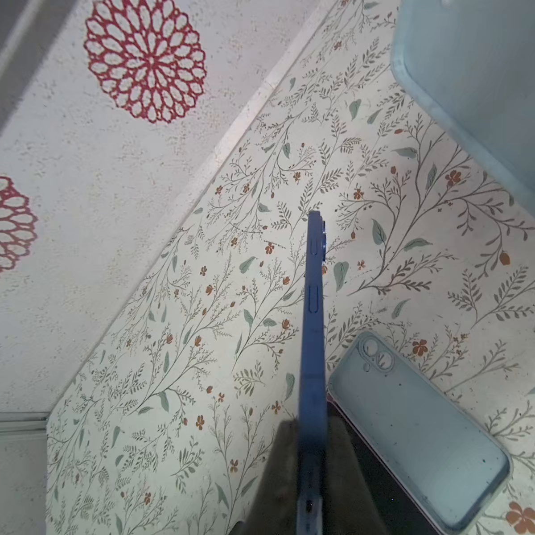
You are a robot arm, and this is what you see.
> Determine whether the pale blue-grey phone case at pixel <447, 461> is wider than 110 mm. True or false?
false
> How far is the pale blue-grey phone case at pixel <447, 461> from me, looking through this camera? Reply in plain English.
It's roughly 235 mm from the lens.
> Not the pixel distance, the real one: how far is the dark phone at pixel <405, 517> from the blue phone at pixel <313, 387>? Reply in plain English.
The distance is about 228 mm.
